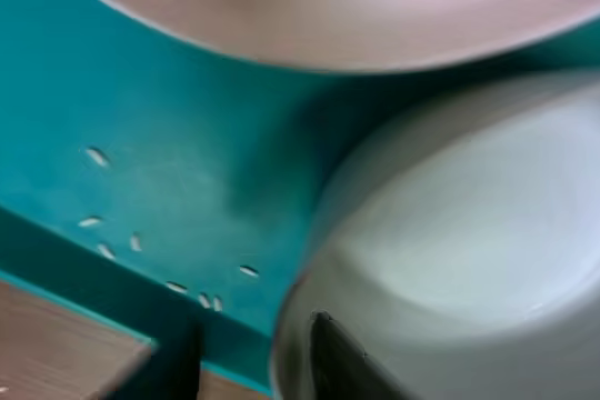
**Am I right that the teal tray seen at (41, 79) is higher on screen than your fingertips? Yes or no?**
Yes

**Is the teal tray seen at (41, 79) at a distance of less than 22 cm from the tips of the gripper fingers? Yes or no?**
Yes

